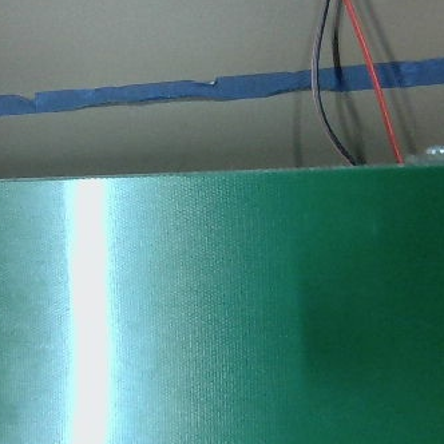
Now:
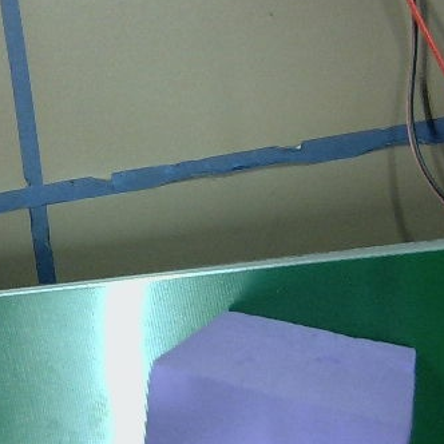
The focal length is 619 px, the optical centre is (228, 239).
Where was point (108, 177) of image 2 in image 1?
[32, 96]
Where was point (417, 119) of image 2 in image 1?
[325, 65]
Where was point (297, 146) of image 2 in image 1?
[211, 82]
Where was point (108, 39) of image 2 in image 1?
out of view
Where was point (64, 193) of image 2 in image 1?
out of view
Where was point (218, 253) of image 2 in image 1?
hidden
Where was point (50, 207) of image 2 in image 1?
out of view
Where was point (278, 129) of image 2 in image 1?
[195, 63]
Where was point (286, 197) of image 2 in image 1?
[196, 131]
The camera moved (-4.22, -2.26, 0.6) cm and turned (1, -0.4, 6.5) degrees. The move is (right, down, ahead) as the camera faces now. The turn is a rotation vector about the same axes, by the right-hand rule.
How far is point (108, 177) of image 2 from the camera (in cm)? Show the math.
Same point in image 1: (32, 96)
Lens distortion: small
Without the rotation = (32, 96) rotated by (-1, 0.4, -6.5) degrees = (23, 130)
Disparity in x = 23 - 108 = -85 px
Pixels from centre = 23 - 228 = -205 px
Depth = (focal length · move right - pixels from centre · move ahead) / disparity = (619 · (-4.22) - (-205) · 0.6) / (-85) = (-2612.18 - (-123)) / (-85) = -2489.18 / (-85) = 29.3 cm
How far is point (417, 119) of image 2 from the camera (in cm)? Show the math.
Same point in image 1: (325, 65)
Lens distortion: small
Without the rotation = (325, 65) rotated by (-1, 0.4, -6.5) degrees = (309, 66)
Disparity in x = 309 - 417 = -108 px
Pixels from centre = 309 - 228 = 81 px
Depth = (focal length · move right - pixels from centre · move ahead) / disparity = (619 · (-4.22) - 81 · 0.6) / (-108) = (-2612.18 - 48.6) / (-108) = -2660.78 / (-108) = 24.6 cm
